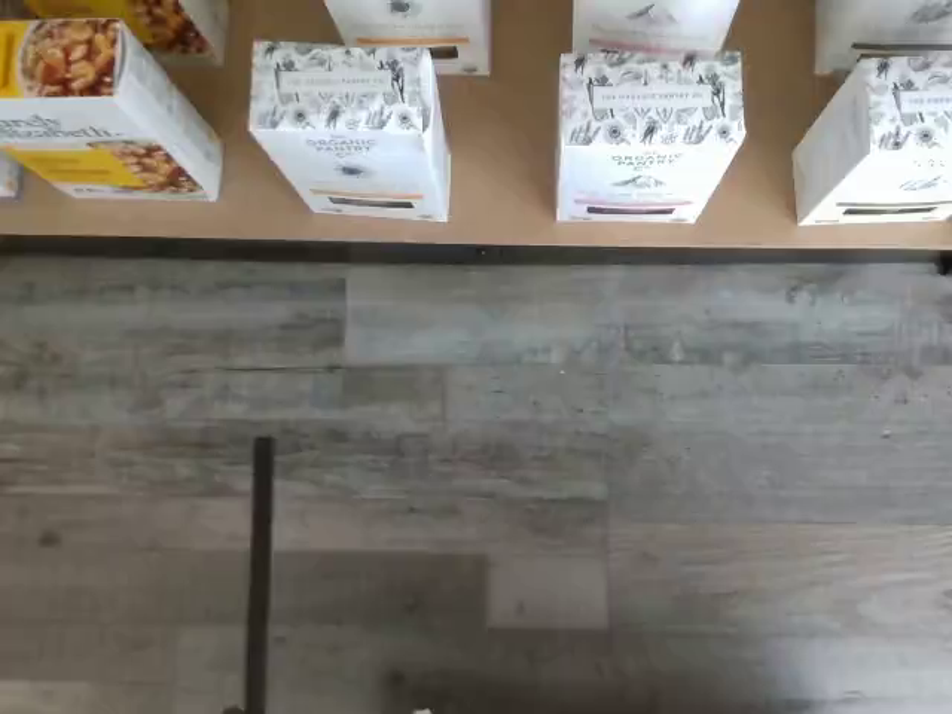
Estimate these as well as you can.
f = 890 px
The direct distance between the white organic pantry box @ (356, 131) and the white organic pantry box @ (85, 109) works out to 0.18 metres.
